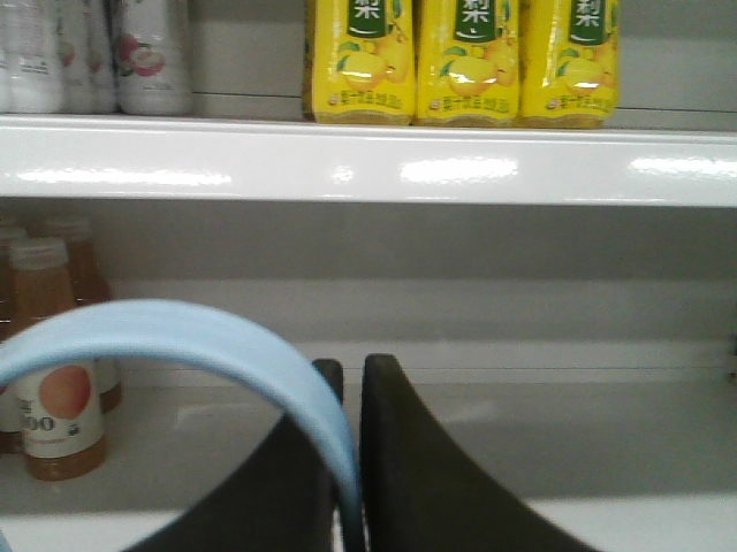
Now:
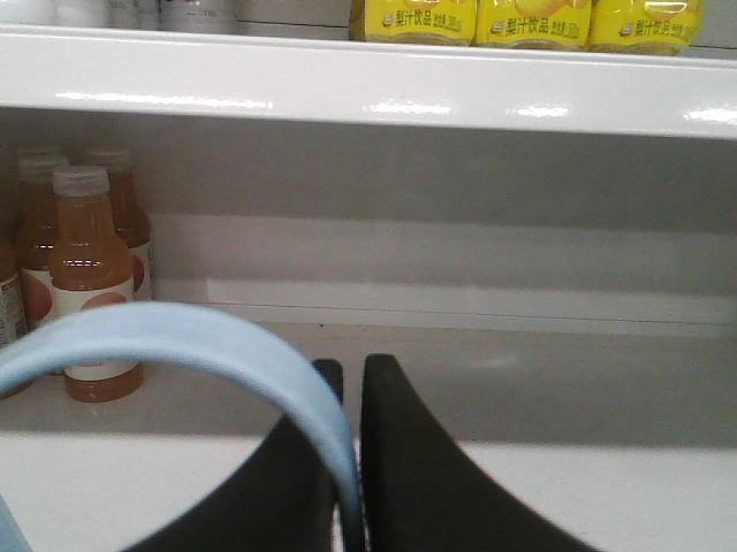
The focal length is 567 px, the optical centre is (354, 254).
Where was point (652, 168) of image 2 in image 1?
[594, 215]
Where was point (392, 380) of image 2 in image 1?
on the gripper
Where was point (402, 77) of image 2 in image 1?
[347, 160]
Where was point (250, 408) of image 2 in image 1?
[218, 476]
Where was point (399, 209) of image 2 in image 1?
[359, 265]
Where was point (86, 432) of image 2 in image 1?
[49, 513]
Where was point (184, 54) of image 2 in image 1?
[142, 148]
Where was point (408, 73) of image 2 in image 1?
[352, 156]
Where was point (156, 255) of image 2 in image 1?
hidden
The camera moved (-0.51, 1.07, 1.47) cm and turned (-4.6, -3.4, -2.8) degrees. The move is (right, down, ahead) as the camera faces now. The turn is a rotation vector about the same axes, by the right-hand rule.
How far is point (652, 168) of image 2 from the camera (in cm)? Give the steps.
In image 1: (594, 215)
Lens distortion: small
Without the rotation = (594, 215) rotated by (4.6, 3.4, 2.8) degrees = (640, 180)
Disparity in x = 640 − 652 = -12 px
Pixels from centre = 640 − 354 = 286 px
Depth = (focal length × move right − pixels from centre × move ahead) ÷ disparity = (567 × (-0.51) − 286 × 1.47) ÷ (-12) = (-289.17 − 420.42) ÷ (-12) = -709.59 ÷ (-12) = 59.1 cm
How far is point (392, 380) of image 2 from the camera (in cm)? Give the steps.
In image 1: it moves with the camera, so can't triangulate
Estimated depth ≈ 10.3 cm
